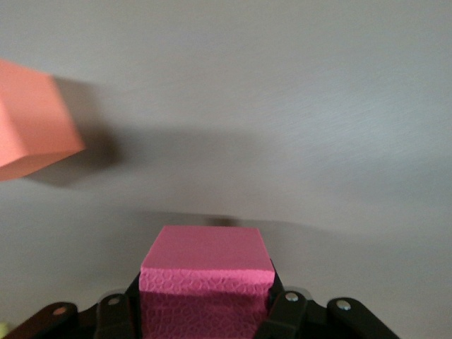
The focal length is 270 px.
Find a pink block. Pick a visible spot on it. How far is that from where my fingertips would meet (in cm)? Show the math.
Where the fingertips would meet: at (209, 270), depth ≈ 16.4 cm
Pink block: at (207, 277), depth ≈ 11.6 cm
Ahead = object depth - fingertip depth = 11.6 - 16.4 = -4.8 cm
Right of the fingertips ≈ 0.2 cm
Down from the fingertips ≈ -1.5 cm
Straight-line distance = sqrt(ahead^2 + right^2 + down^2) = sqrt((-4.8)^2 + 0.2^2 + (-1.5)^2) = 5.0 cm
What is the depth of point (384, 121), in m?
0.196
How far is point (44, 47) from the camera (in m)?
0.202
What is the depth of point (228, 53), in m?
0.196
